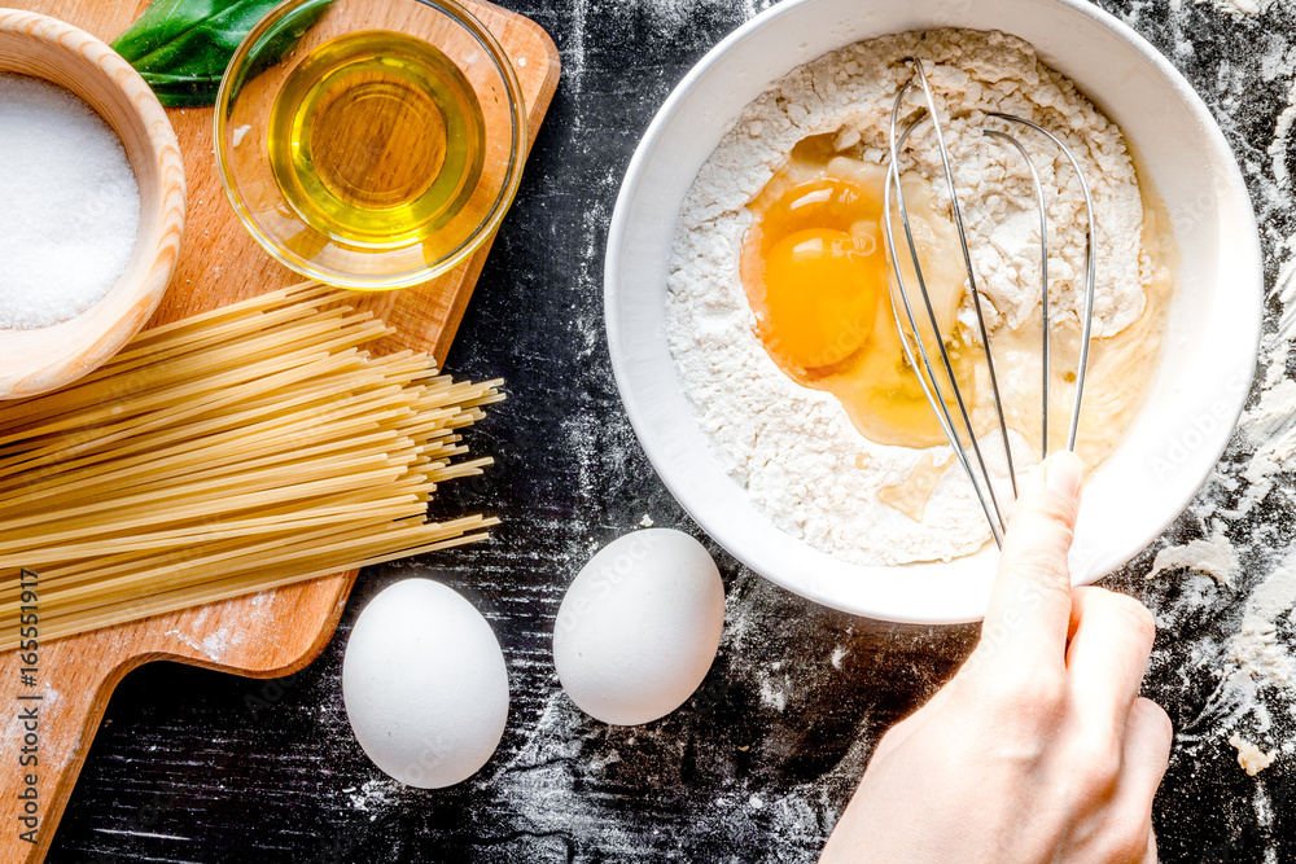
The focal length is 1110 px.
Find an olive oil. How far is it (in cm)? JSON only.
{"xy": [377, 141], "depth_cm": 30.6}
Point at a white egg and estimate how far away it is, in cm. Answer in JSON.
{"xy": [425, 685], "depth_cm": 29.0}
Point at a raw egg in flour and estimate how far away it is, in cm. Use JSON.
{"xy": [850, 289], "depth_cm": 30.0}
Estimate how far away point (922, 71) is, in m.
0.285
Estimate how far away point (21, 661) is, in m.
0.307
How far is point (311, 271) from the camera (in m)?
0.298
